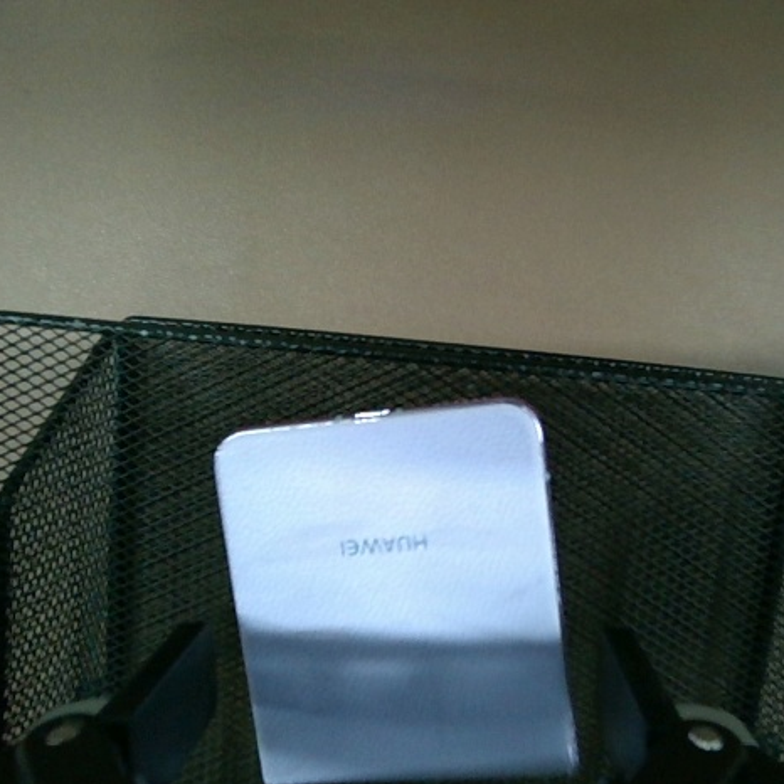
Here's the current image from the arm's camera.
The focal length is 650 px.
**Question:** L/R offset to the phone from the tips (centimeters)?
**Answer:** left by 0.3 centimeters

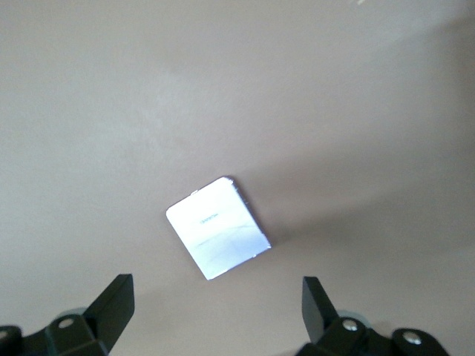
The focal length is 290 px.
**Question:** L/R offset to the phone at pixel column 217, row 228 from the tips (centimeters)?
**Answer:** left by 0.9 centimeters

